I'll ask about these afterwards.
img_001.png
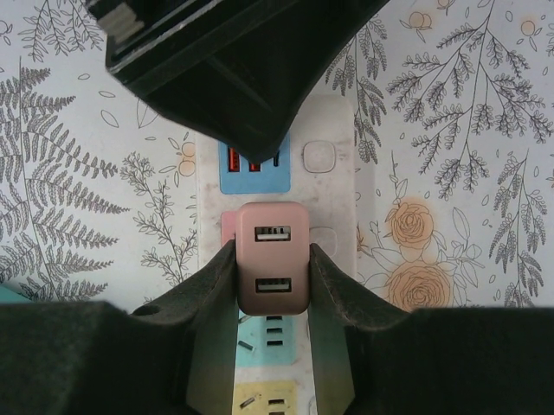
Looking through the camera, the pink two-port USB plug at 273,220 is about 4.6 inches away.
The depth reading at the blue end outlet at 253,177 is 6.4 inches.
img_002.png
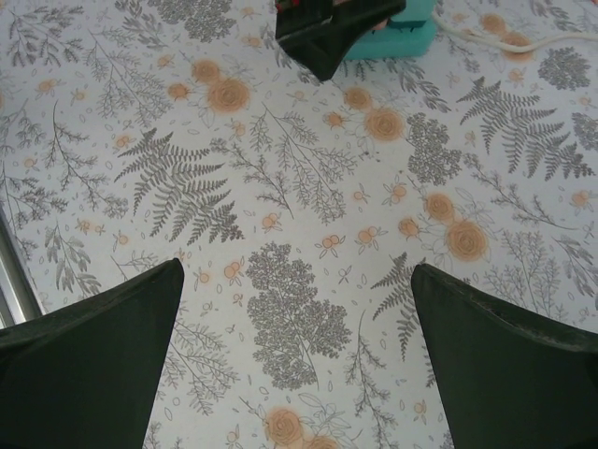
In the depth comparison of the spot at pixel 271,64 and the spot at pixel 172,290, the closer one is the spot at pixel 172,290.
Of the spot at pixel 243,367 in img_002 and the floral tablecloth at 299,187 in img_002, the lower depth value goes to the spot at pixel 243,367 in img_002.
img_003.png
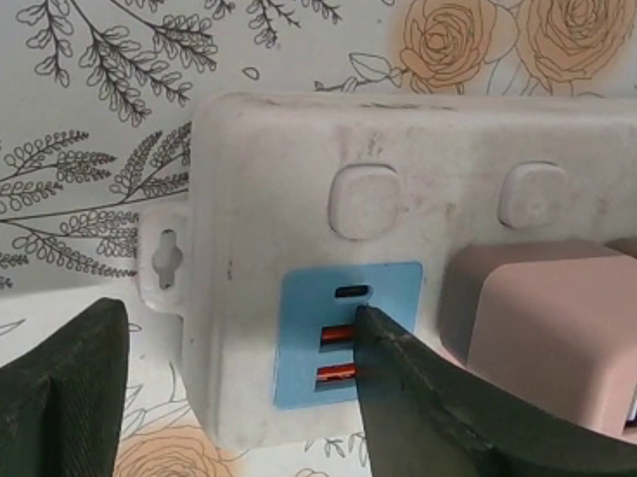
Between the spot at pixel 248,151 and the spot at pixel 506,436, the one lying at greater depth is the spot at pixel 248,151.
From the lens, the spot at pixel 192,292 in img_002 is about 13.4 inches away.
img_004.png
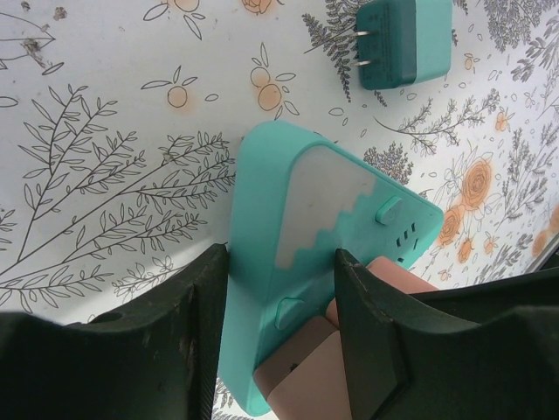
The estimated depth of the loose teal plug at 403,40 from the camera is 6.2 inches.
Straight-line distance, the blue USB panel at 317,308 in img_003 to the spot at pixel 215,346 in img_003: 0.9 inches.
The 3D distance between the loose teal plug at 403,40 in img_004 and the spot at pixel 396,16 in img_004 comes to 0.4 inches.
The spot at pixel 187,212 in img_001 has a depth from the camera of 7.5 inches.
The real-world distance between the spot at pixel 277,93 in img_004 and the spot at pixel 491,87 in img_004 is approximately 7.2 inches.
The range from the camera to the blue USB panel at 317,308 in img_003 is 5.7 inches.
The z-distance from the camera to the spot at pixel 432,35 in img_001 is 7.9 inches.
